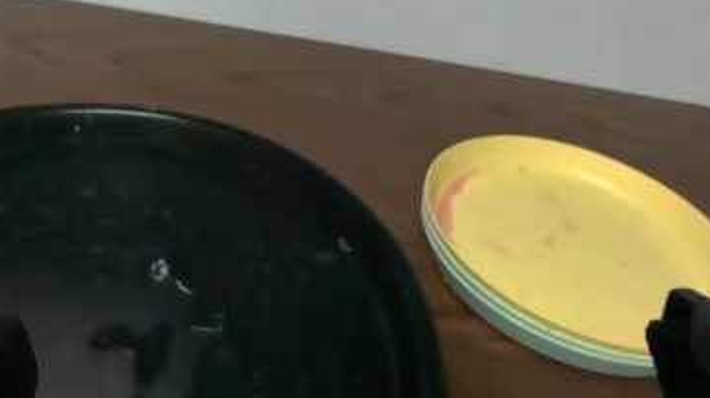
- Give the straight-line distance between the yellow plate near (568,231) and the tool tip. I need it in centimetres. Just the number.
= 33.4
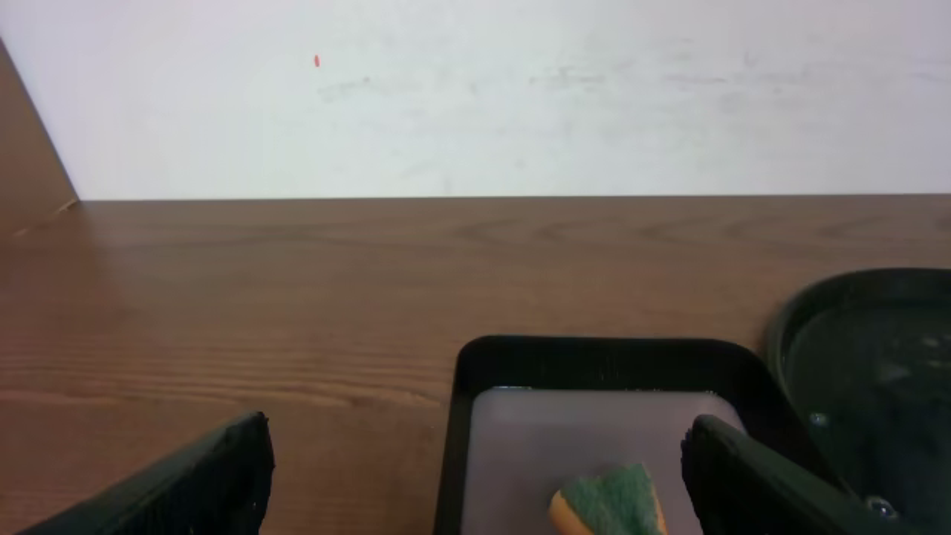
- Give the straight-line distance between the sponge and the tool tip. I need it in centimetres. Just the number.
= 15.7
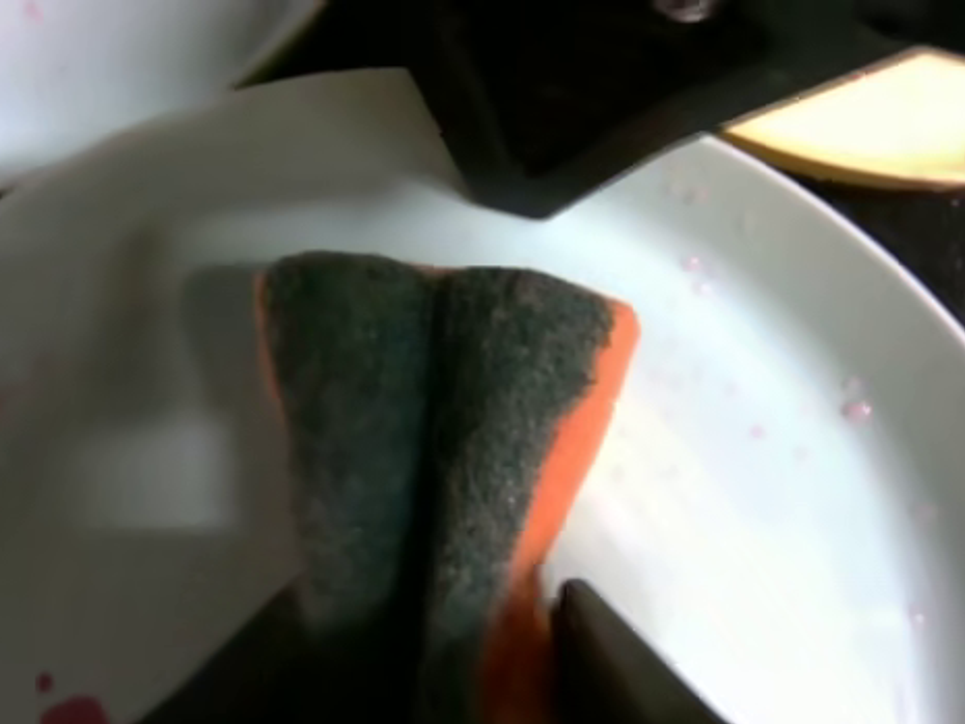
- Give the straight-line distance between the pale yellow plate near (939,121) and the tool tip. I need it in centimetres. Just the number.
= 12.3
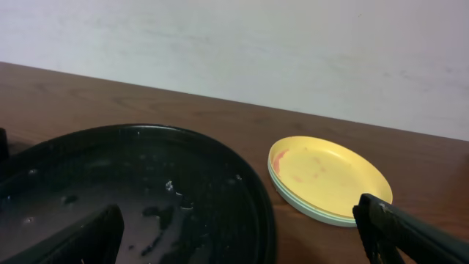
- Give the straight-line distance between the yellow plate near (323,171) and the tool tip. I need it in centimetres. Just the number.
= 33.5
